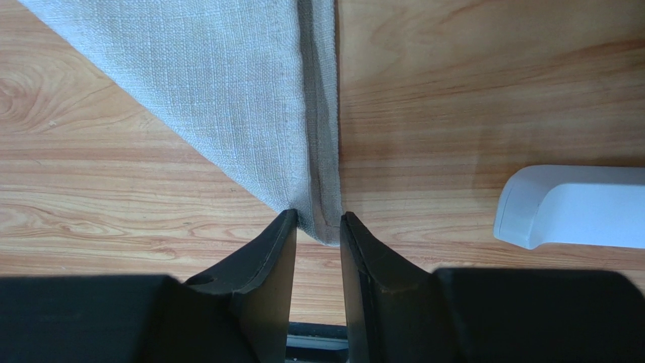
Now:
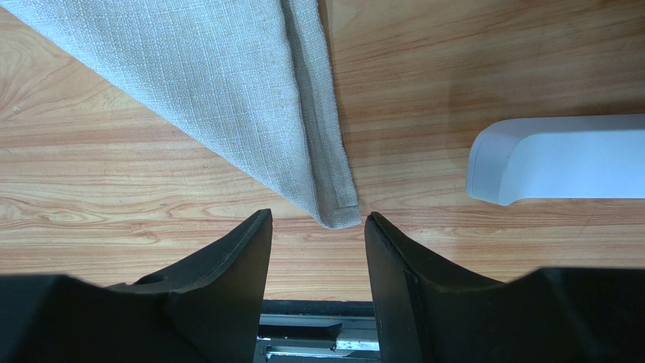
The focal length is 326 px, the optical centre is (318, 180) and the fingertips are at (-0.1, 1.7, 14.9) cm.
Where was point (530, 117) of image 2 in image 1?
[562, 165]
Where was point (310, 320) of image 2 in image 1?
[321, 342]
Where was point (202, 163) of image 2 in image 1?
[231, 186]
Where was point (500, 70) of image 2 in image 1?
[530, 120]
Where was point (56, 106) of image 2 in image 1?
[93, 123]
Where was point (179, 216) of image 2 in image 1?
[201, 235]
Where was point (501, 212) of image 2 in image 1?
[521, 250]
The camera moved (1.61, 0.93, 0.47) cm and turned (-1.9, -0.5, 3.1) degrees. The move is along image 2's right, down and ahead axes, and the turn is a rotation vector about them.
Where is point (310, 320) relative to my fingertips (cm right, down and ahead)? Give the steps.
Match in image 1: (321, 342)
Lens distortion: small
Without the rotation = (321, 342) rotated by (1.9, 0.5, -3.1) degrees = (332, 328)
Shift in x = 332 - 310 = 22 px
Pixels from centre = 332 - 318 = 14 px
Depth = (focal length × move right - pixels from centre × move ahead) / shift = (326 × 1.61 - 14 × 0.47) / 22 = (524.86 - 6.58) / 22 = 518.28 / 22 = 23.6 cm
Right of the camera = (x - centre x) × depth / focal length = (310 - 318) × 23.6 / 326 = -0.6 cm
Down from the camera = (y - centre y) × depth / focal length = (320 - 180) × 23.6 / 326 = 10.1 cm
Offset = (right, down, depth) - fingertips = (-0.6, 10.1, 23.6) - (-0.1, 1.7, 14.9) = (-0.5, 8.4, 8.7) cm
Would closing now pinch that exact spot? no
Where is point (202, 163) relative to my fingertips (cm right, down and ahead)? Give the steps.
Match in image 1: (231, 186)
Lens distortion: small
Without the rotation = (231, 186) rotated by (1.9, 0.5, -3.1) degrees = (234, 180)
Shift in x = 234 - 202 = 32 px
Pixels from centre = 234 - 318 = -84 px
Depth = (focal length × move right - pixels from centre × move ahead) / shift = (326 × 1.61 - (-84) × 0.47) / 32 = (524.86 - (-39.48)) / 32 = 564.34 / 32 = 17.6 cm
Right of the camera = (x - centre x) × depth / focal length = (202 - 318) × 17.6 / 326 = -6.3 cm
Down from the camera = (y - centre y) × depth / focal length = (163 - 180) × 17.6 / 326 = -0.9 cm
Offset = (right, down, depth) - fingertips = (-6.3, -0.9, 17.6) - (-0.1, 1.7, 14.9) = (-6.2, -2.6, 2.7) cm
Would closing now pinch that exact spot? no
